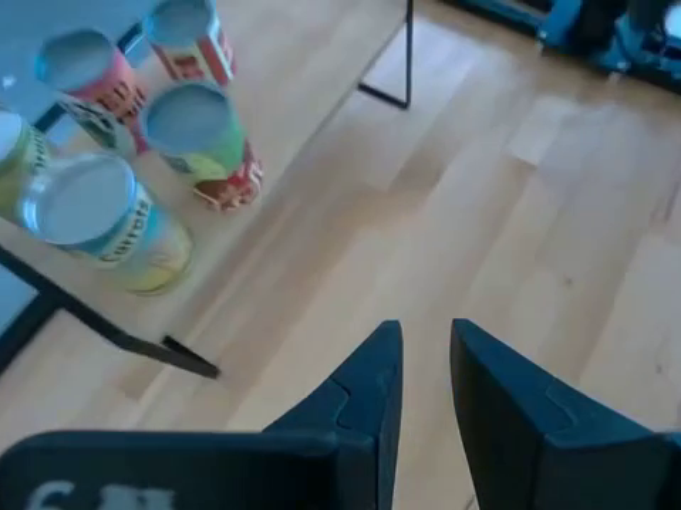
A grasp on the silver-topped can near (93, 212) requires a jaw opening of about 2.3 in.
